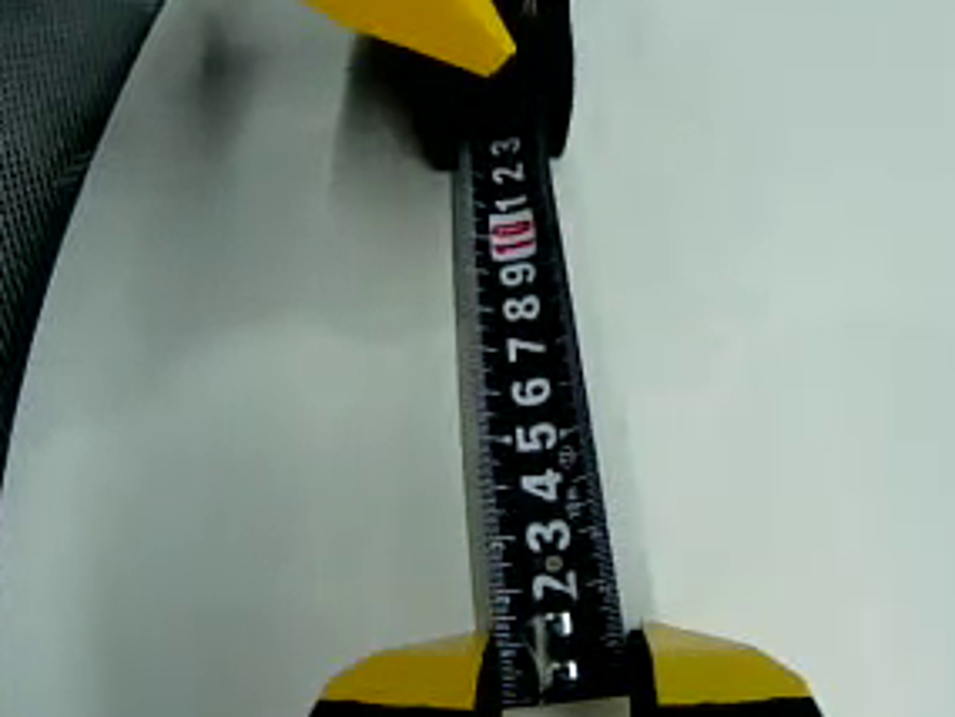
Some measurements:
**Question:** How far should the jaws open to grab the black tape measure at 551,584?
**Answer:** About 2.3 centimetres.

